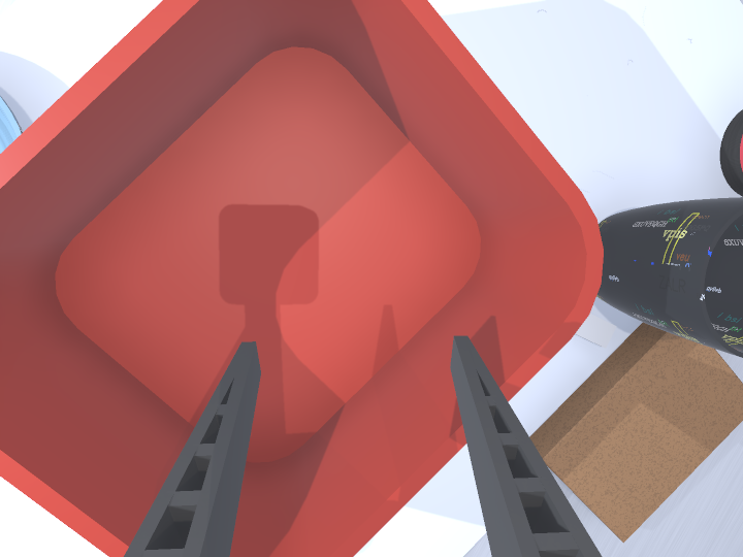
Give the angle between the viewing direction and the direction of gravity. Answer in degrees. 12°
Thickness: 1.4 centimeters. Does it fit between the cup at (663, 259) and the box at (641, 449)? nope
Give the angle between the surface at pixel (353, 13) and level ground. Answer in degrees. 90°
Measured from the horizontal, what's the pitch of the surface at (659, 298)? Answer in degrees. 89°
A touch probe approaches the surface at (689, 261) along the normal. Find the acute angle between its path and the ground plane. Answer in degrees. 0°
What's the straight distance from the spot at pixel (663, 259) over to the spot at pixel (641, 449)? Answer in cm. 14.4 centimeters
